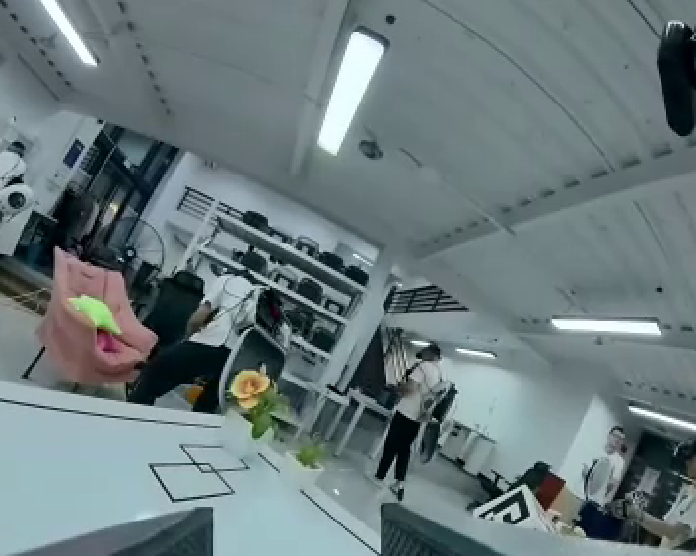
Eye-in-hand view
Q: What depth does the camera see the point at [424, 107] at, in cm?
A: About 228.1 cm from the camera.
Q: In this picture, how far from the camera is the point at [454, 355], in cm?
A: The point at [454, 355] sits about 582.1 cm away.
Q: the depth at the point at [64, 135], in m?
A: Close to 3.621 m.
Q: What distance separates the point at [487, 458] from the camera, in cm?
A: 452.5 cm or so.
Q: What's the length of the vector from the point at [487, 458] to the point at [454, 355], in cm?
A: Approximately 207.9 cm.
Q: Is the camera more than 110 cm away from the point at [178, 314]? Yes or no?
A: Yes
